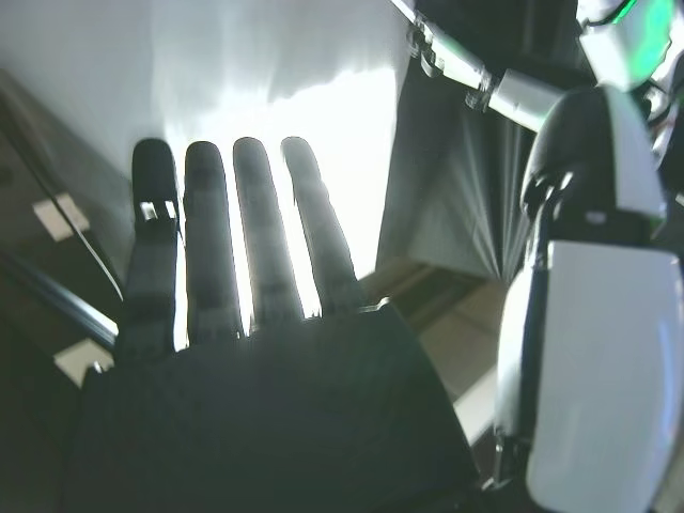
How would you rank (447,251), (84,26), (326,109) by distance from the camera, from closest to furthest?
(84,26)
(326,109)
(447,251)

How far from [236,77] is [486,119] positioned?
432 millimetres

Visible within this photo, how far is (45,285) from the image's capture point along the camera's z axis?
1.264 ft

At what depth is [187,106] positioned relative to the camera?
1.301ft

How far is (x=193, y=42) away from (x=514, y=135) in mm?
509

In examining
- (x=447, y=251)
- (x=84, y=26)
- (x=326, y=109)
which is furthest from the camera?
(x=447, y=251)

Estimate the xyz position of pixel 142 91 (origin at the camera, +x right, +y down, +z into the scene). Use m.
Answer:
(-0.220, -0.199, 0.364)

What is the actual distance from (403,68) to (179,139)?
1.200 ft

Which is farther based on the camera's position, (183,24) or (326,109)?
(326,109)

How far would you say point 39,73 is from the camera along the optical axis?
30.8 cm

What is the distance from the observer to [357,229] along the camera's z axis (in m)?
0.680

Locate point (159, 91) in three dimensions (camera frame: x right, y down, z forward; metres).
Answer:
(-0.207, -0.204, 0.374)

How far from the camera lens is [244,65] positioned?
1.354 feet

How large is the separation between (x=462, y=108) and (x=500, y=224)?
0.229 meters

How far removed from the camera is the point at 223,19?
37.7 cm

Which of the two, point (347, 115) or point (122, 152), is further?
point (347, 115)

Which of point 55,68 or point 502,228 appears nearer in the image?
point 55,68

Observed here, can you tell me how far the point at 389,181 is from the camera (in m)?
0.679

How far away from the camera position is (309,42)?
0.448m

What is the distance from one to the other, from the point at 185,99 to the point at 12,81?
15.0cm

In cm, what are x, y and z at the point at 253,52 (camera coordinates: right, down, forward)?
(-11.7, -27.0, 41.3)

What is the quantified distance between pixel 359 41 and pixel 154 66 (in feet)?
0.905

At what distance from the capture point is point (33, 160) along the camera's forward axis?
34.1cm
